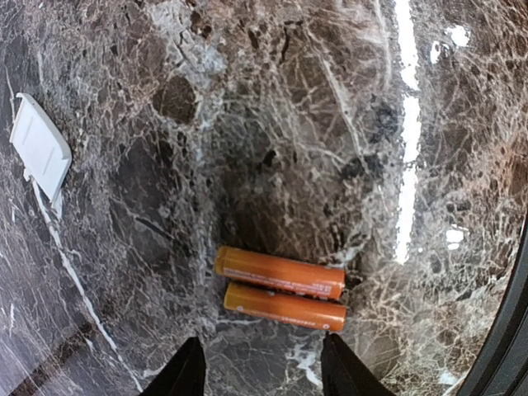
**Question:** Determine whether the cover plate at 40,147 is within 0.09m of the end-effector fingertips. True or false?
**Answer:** false

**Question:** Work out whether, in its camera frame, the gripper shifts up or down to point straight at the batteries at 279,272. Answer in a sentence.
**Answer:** Shift up, then it points at the batteries at 279,272.

